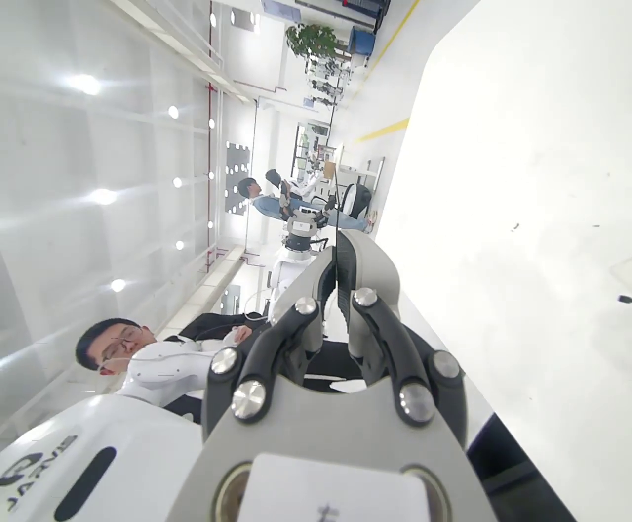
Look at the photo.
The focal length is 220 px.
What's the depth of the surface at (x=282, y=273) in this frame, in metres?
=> 0.532 m
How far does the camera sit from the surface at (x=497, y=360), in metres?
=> 0.263 m
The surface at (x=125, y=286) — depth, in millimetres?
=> 4232 mm
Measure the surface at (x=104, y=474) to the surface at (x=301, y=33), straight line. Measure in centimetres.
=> 629.5 cm
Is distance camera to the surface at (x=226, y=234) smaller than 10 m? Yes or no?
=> Yes
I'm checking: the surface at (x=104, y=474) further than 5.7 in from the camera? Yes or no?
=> Yes
